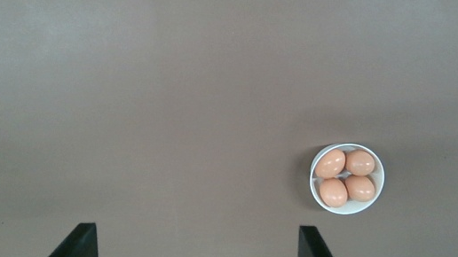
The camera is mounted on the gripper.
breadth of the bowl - 0.115 m
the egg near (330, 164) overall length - 0.055 m
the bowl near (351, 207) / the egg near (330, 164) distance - 0.089 m
